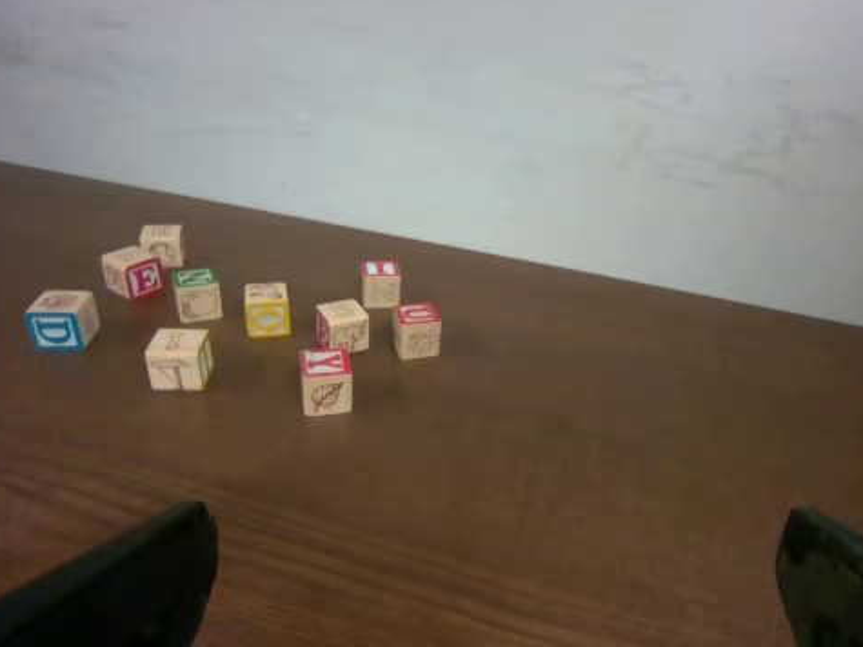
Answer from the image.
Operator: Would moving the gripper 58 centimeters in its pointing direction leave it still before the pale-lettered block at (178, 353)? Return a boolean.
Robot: false
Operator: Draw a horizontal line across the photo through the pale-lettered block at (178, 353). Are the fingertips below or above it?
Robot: below
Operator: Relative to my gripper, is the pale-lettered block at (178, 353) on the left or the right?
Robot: left
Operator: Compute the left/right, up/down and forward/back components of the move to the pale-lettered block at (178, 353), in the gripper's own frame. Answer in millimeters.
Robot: 198 millimeters to the left, 101 millimeters down, 250 millimeters forward
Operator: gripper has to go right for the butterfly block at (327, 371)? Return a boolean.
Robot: false
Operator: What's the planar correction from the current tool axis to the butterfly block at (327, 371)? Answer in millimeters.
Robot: 106 millimeters to the left, 113 millimeters down
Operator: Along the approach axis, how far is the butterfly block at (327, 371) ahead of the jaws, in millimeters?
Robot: 249 millimeters
